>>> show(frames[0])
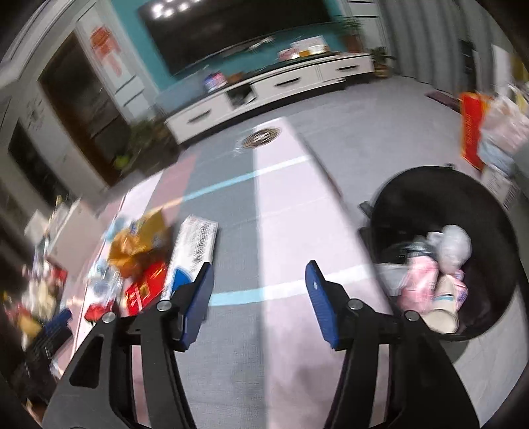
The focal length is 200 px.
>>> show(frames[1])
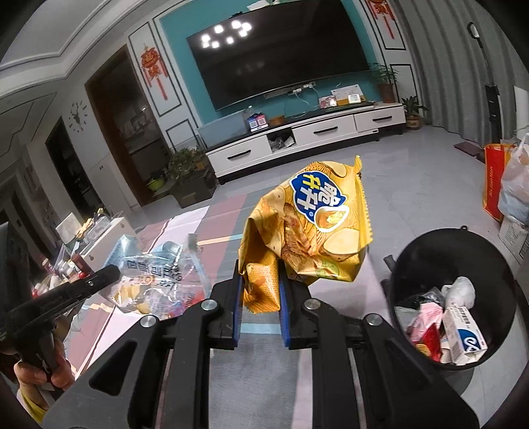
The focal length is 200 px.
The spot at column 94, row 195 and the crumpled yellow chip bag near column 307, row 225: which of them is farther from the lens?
the spot at column 94, row 195

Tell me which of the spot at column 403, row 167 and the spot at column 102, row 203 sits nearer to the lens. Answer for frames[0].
the spot at column 403, row 167

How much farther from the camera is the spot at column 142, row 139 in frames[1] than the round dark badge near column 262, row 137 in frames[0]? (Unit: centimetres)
229.7 cm

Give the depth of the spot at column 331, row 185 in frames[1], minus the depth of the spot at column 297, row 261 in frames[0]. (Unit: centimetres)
-9.4 cm

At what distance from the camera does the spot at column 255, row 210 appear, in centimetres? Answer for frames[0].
approximately 28.6 cm

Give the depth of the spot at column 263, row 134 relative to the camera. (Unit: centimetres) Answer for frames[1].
approximately 175.2 cm

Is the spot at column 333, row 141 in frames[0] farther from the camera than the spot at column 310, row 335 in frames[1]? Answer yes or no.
yes

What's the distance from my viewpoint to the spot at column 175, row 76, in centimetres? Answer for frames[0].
approximately 153.5 cm

